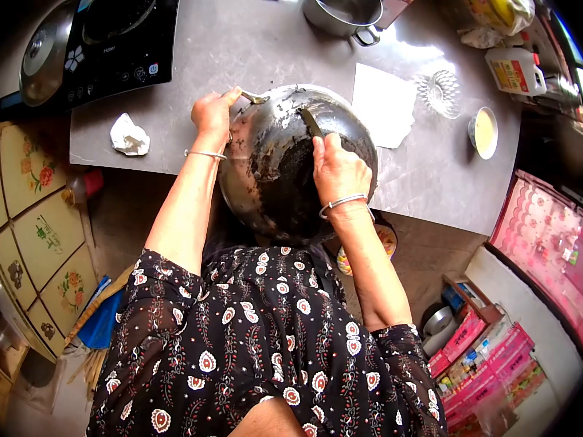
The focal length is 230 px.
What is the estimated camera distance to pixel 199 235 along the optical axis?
0.279 metres

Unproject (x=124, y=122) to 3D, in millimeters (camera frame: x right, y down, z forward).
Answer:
(-329, -193, 329)

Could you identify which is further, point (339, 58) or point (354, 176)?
point (339, 58)

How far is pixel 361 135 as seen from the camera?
1.149 feet

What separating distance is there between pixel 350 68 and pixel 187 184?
39.0cm

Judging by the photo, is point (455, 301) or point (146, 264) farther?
point (455, 301)

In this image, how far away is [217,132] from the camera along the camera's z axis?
30.3 centimetres

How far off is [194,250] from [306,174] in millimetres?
195

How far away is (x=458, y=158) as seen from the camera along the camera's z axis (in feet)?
1.707

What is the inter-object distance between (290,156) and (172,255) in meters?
0.210

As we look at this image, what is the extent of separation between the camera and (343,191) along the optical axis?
28.0 cm

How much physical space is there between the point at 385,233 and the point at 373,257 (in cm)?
68.5

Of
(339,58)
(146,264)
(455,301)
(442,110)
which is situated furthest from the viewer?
(455,301)

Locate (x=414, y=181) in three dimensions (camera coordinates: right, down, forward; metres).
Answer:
(0.321, -0.093, 0.518)

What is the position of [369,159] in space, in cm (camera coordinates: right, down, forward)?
(13.8, -10.3, 36.9)

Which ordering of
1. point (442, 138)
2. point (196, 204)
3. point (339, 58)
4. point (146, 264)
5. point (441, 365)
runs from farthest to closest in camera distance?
point (441, 365) > point (442, 138) > point (339, 58) > point (196, 204) > point (146, 264)

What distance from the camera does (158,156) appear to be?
38.8cm

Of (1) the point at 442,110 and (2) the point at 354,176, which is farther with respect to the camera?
(1) the point at 442,110

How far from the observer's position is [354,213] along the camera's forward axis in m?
0.283

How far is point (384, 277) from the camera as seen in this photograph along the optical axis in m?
0.281

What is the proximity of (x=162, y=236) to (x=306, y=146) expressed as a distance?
0.234 m

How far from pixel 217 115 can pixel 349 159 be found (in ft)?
0.672

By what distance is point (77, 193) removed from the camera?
0.699 m
